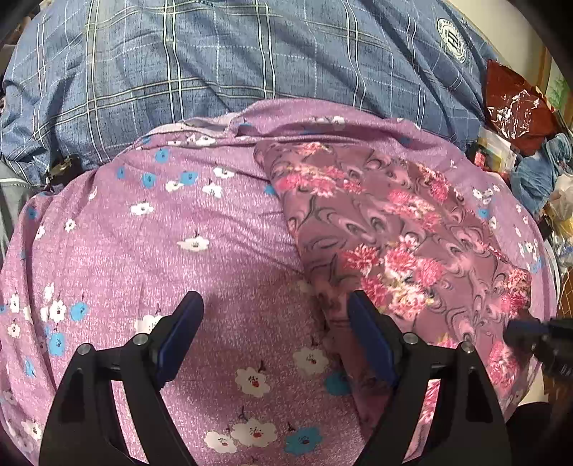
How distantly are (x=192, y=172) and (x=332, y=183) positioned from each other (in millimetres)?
147

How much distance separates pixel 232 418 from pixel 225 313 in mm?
70

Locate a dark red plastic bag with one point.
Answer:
[515, 104]

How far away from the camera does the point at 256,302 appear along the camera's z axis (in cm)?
14.2

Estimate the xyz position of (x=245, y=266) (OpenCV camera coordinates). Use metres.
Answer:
(-0.022, 0.023, 0.158)

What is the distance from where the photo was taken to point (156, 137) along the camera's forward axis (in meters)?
0.26

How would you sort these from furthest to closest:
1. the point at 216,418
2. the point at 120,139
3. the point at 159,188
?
the point at 120,139 → the point at 159,188 → the point at 216,418

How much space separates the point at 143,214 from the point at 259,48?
27.1 centimetres

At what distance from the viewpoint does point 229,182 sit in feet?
0.70

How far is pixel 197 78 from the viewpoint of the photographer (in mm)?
235

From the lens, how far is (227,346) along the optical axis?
0.12 meters

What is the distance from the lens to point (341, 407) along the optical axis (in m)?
0.10

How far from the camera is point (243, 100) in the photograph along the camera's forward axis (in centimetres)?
26.9

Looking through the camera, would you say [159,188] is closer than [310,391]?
No

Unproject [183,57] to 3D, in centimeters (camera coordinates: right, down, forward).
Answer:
(-12.7, -24.5, 21.1)

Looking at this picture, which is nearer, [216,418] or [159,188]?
[216,418]

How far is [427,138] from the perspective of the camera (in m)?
0.25

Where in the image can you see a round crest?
(452, 41)

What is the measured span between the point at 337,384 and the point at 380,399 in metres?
0.03
